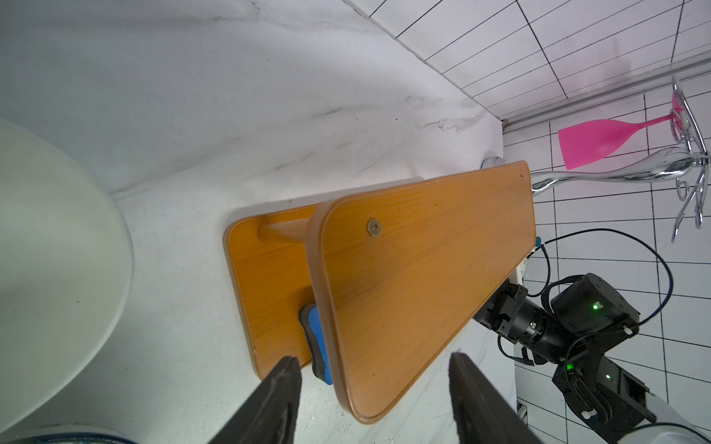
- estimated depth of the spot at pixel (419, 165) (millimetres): 394
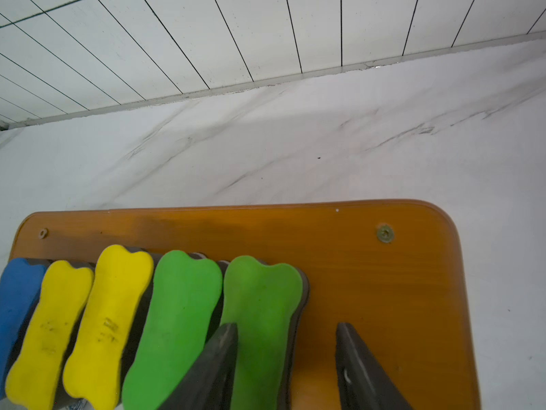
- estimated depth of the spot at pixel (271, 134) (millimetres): 316
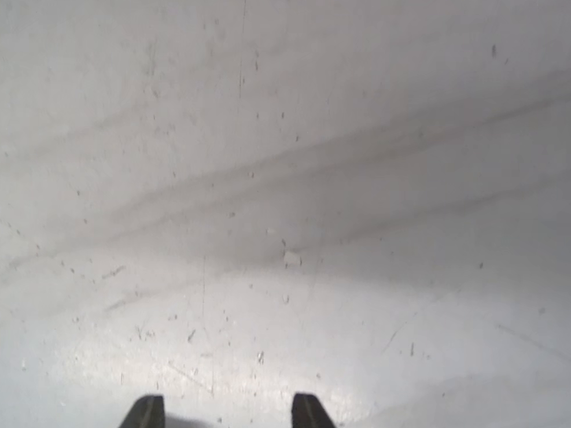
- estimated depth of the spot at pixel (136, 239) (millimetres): 189
